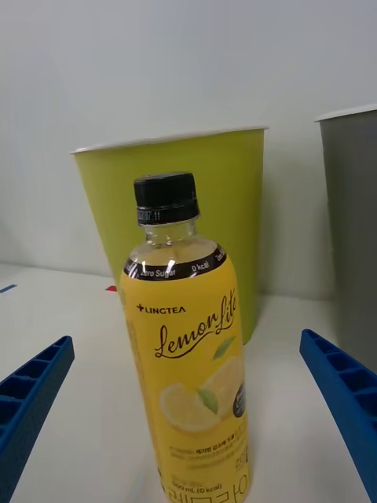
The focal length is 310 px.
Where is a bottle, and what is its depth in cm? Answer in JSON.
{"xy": [181, 302], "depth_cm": 13.8}
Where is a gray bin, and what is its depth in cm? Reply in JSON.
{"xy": [349, 145], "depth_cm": 20.8}
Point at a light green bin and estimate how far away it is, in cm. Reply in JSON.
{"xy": [228, 175], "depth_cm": 26.3}
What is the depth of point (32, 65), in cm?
49.1
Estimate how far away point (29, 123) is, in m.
0.542
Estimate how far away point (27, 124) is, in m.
0.545
